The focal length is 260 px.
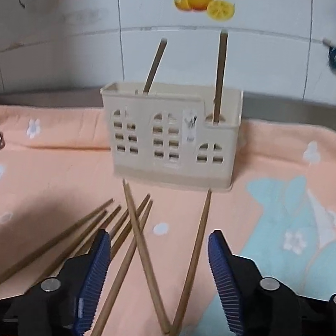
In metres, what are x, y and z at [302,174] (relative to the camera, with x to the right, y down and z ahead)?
(0.237, 0.010, 0.409)

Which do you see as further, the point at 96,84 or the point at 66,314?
the point at 96,84

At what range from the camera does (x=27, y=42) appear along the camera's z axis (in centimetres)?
44.9

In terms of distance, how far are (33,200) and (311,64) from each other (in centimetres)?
51.2

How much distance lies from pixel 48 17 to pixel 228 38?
350 millimetres

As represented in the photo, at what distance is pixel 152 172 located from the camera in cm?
39.1

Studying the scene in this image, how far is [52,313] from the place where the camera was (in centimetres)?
6.1

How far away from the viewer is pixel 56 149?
0.500 metres

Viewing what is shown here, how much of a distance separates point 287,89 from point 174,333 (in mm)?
408

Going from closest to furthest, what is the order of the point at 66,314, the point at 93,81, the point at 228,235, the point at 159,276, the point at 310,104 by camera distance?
the point at 66,314 < the point at 159,276 < the point at 228,235 < the point at 310,104 < the point at 93,81

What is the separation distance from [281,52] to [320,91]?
101mm

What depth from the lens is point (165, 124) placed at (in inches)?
13.35

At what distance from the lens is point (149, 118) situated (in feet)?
1.122

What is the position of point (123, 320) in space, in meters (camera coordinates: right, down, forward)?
(-0.041, 0.147, 0.213)

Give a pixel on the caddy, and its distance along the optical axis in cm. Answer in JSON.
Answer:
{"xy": [171, 147], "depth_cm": 35.8}

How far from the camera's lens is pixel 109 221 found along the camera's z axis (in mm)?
330

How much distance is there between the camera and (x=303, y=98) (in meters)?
0.404

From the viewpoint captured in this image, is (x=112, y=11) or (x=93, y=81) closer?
(x=112, y=11)
